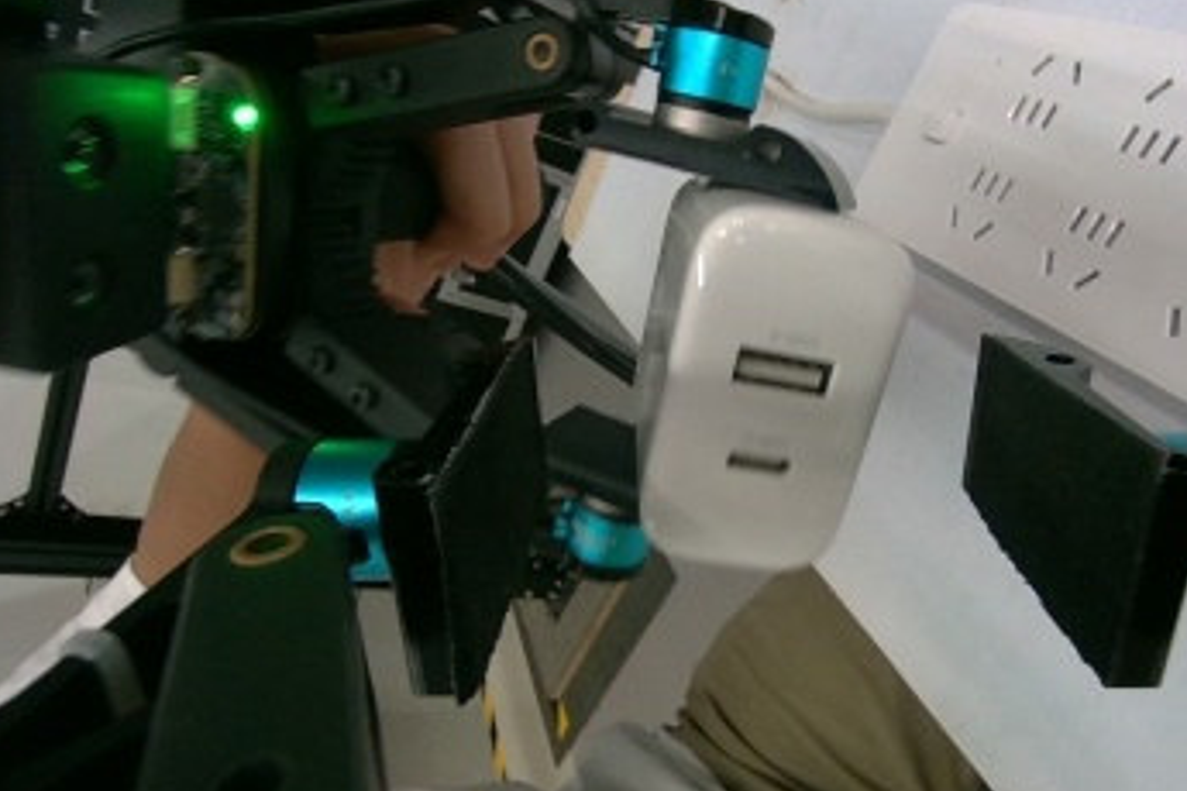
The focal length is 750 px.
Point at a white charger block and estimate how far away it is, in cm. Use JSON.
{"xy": [782, 283], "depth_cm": 8.3}
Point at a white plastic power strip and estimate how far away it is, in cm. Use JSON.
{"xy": [1154, 177], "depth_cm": 20.4}
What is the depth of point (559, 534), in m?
0.129
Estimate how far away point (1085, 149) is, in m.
0.222
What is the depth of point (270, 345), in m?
0.136
